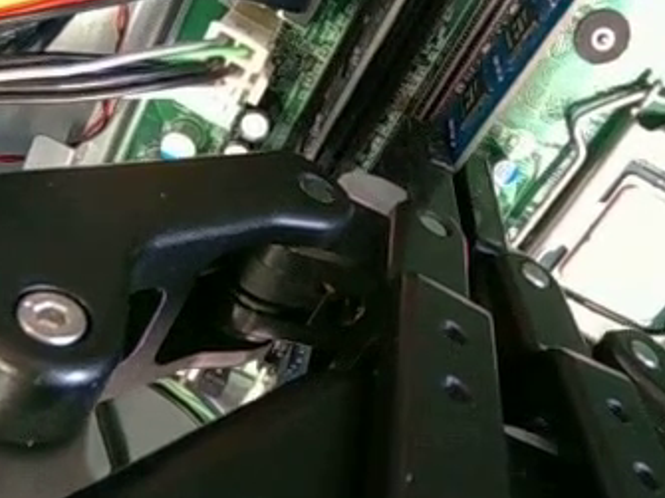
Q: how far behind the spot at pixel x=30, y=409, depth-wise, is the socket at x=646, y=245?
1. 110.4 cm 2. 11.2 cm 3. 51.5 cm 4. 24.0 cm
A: 2
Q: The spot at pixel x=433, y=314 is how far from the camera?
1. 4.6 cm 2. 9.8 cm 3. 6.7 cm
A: 2
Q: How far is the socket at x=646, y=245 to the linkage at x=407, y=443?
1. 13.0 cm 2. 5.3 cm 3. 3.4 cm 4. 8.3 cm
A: 1
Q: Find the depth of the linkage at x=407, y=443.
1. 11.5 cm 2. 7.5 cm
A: 2
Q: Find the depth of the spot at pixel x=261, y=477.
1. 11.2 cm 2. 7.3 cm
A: 2
